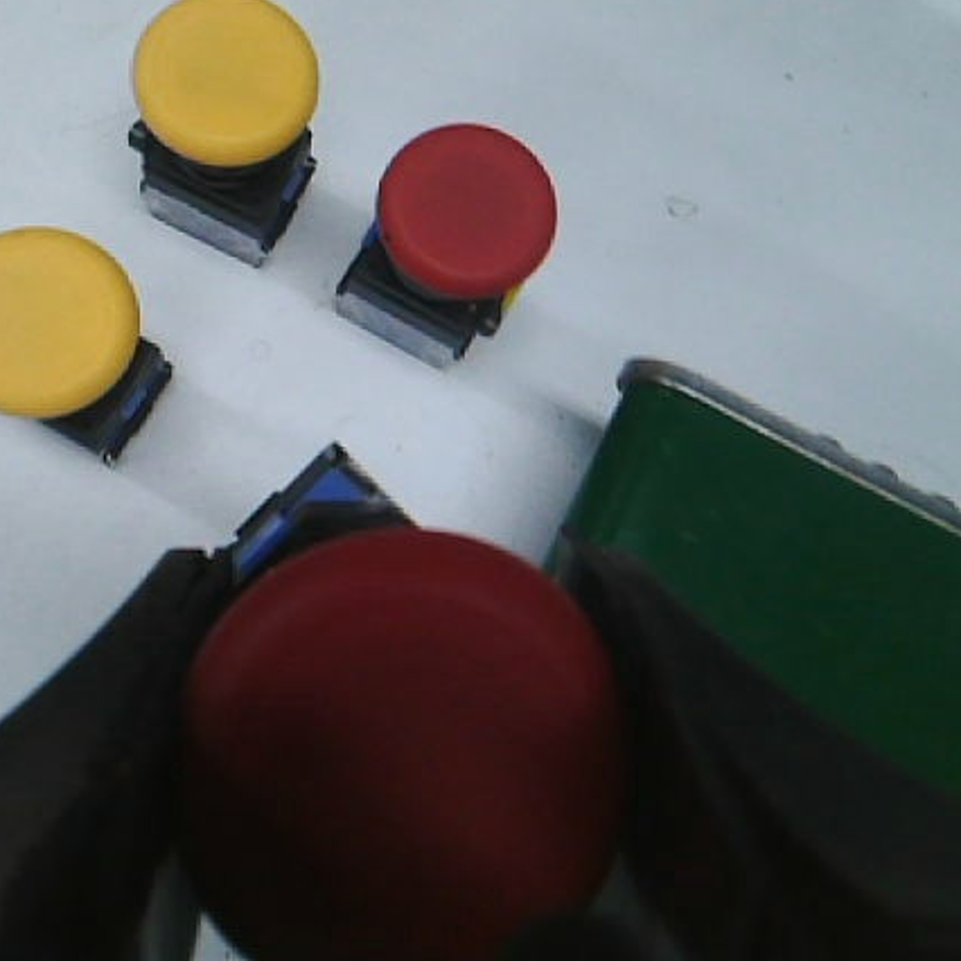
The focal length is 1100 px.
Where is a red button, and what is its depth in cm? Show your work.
Location: (400, 734)
Endpoints: (181, 738), (619, 738)
Size in the image = 619 - 181 = 438 px
Physical size ~ 3.8 cm
Depth = focal length * physical size / size in the image = 1100 * 3.8 / 438 = 9.5 cm
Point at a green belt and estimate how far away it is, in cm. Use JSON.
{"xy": [838, 601], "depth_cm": 22.8}
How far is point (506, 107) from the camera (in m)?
0.319
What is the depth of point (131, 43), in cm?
30.8
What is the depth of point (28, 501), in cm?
27.9
